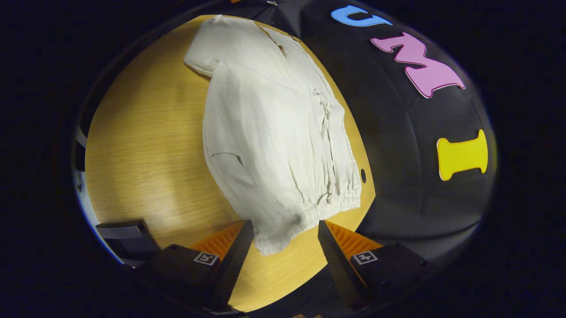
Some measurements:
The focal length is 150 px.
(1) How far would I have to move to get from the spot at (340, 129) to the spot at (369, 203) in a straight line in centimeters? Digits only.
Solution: 32.8
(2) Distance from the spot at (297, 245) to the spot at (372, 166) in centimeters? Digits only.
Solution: 50.9
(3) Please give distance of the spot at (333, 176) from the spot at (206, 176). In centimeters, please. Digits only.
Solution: 21.8
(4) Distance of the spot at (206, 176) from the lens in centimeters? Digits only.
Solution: 11.9
